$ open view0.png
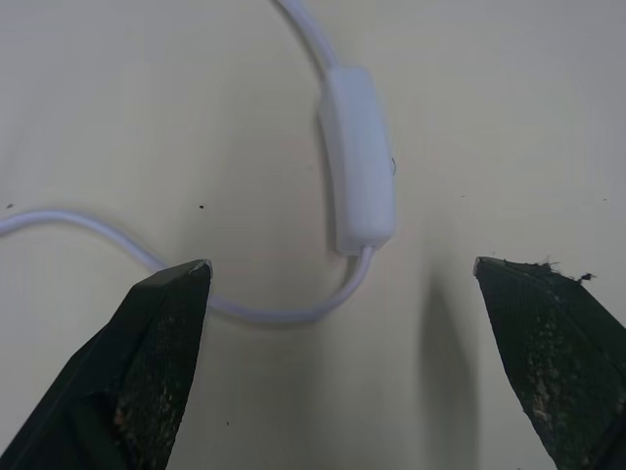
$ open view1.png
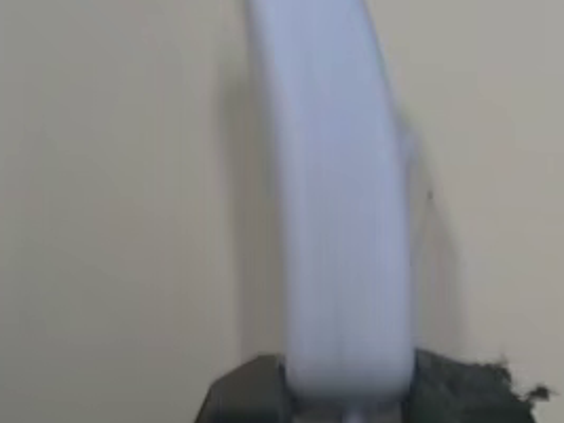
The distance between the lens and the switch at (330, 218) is 0.090 m.
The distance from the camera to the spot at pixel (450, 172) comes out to 0.126 m.
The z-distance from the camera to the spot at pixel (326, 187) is 0.091 m.
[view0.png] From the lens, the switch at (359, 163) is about 0.112 m away.
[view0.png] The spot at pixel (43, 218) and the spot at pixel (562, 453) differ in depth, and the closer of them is the spot at pixel (562, 453).
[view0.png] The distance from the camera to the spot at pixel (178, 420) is 0.077 m.
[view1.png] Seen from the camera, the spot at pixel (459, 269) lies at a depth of 0.118 m.
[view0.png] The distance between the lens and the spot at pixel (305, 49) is 0.147 m.
